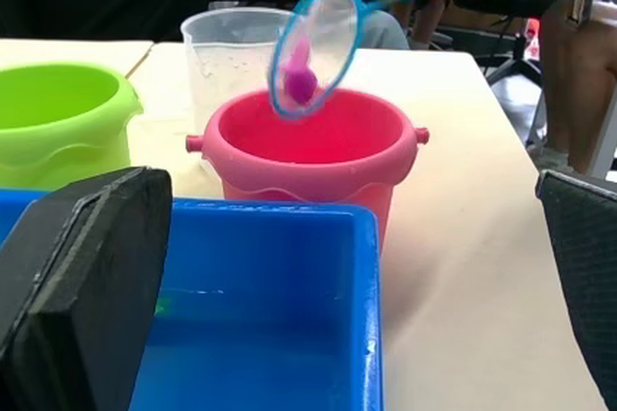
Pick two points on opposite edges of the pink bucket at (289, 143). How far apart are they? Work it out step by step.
True size: about 10.9 cm
Edges: (208, 120), (404, 177)
Apparent size = sqrt((404 - 208)^2 + (177 - 120)^2) = 204 px
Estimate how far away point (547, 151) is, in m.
1.529
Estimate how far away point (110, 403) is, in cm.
6.9
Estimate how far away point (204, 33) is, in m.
0.418
